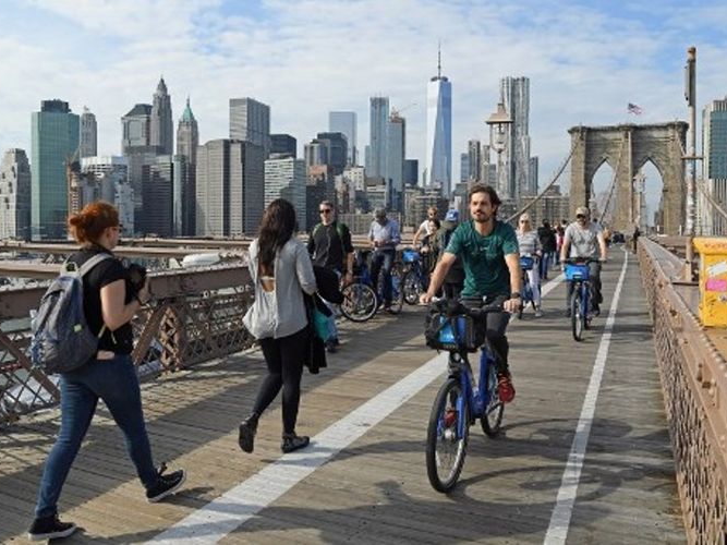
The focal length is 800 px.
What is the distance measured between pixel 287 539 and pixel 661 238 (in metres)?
34.8

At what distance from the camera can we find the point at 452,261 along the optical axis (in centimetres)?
547

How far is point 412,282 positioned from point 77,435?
983cm

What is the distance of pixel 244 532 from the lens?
4.02m

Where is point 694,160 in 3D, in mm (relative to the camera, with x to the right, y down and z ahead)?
(5108, -1722, 12320)

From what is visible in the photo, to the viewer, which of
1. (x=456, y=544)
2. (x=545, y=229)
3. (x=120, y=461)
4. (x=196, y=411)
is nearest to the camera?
(x=456, y=544)

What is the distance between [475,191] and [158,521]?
284 cm

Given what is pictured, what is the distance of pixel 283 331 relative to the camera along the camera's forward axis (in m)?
5.05

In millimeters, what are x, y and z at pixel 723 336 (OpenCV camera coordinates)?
(1898, 337, 4218)

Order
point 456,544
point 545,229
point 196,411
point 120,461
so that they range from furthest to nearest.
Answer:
point 545,229, point 196,411, point 120,461, point 456,544

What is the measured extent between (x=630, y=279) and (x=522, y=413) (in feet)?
50.7

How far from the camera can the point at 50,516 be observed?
3.87 metres

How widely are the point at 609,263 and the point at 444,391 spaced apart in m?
25.8

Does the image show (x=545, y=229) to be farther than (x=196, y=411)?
Yes

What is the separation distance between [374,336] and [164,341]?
3.27 metres

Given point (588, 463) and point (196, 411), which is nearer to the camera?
point (588, 463)

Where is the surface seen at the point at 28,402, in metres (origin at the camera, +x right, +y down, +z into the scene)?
(-2.57, 1.00, 6.10)

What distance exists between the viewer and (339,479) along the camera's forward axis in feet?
15.8

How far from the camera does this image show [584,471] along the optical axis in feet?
16.4

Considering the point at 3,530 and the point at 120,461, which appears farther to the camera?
the point at 120,461

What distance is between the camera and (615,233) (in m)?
62.8

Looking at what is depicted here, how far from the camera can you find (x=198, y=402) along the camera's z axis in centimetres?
664

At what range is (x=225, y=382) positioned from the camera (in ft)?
24.3
